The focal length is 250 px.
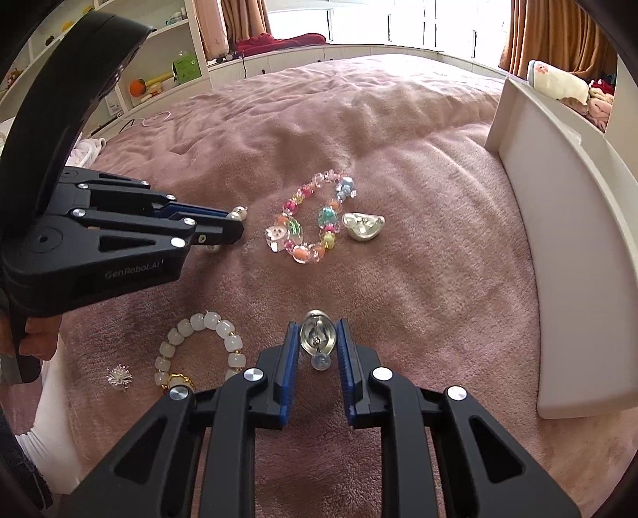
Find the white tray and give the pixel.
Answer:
(574, 255)

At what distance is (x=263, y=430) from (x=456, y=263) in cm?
15.6

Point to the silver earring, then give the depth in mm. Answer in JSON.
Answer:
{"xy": [318, 339], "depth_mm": 122}

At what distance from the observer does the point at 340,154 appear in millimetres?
214

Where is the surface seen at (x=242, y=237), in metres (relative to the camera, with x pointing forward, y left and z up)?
(0.168, 0.054, 0.020)

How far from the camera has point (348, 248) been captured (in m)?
0.155

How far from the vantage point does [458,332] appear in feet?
0.411

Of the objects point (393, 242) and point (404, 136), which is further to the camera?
point (404, 136)

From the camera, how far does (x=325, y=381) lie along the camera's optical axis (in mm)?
120

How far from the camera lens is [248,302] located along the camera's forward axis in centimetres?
14.2

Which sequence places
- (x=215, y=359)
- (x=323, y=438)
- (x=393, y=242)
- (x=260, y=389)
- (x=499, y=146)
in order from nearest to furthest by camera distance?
1. (x=260, y=389)
2. (x=323, y=438)
3. (x=215, y=359)
4. (x=393, y=242)
5. (x=499, y=146)

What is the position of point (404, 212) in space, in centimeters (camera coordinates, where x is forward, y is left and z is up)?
(16.6, -6.1, 3.8)

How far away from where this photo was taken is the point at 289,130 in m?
0.228

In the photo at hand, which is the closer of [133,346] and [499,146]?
[133,346]

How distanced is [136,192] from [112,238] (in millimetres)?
66

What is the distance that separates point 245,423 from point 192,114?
71.1cm

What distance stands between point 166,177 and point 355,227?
203 millimetres

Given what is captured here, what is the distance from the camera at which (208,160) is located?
0.707 feet

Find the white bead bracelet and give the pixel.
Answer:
(199,347)

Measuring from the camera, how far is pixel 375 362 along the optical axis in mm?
85

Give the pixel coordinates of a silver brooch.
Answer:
(119, 377)
